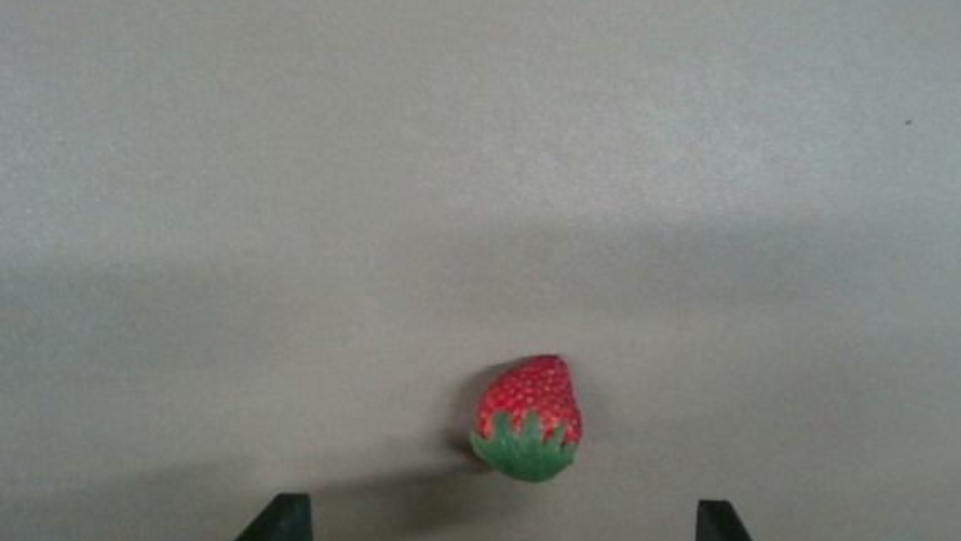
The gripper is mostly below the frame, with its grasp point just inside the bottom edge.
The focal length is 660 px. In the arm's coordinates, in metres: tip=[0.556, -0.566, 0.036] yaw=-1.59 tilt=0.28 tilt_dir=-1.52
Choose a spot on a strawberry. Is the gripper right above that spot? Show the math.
Strawberry: at (527, 433)
Spot straight below the gripper: (477, 484)
Gap right in the picture ≈ 0.010 m
Gap up in the picture ≈ 0.023 m
Picture right, in the arm's axes = (cos(yaw), sin(yaw)) = (cos(-1.59), sin(-1.59)) = (-0.019, -1.000)
Picture up, in the arm's axes = (-sin(yaw), cos(yaw)) = (1.000, -0.019)
Move = gap right × picture right + gap up × picture up = 0.010 × (-0.019, -1.000) + 0.023 × (1.000, -0.019) = (0.023, -0.010) m
Goal = tip + move = (0.556, -0.566) + (0.023, -0.010) = (0.579, -0.576) m
Length of the move = √(0.023² + (-0.010)²) = 0.025 m
Lined up (within 0.02 m)? 0.025 ≥ 0.02, so no
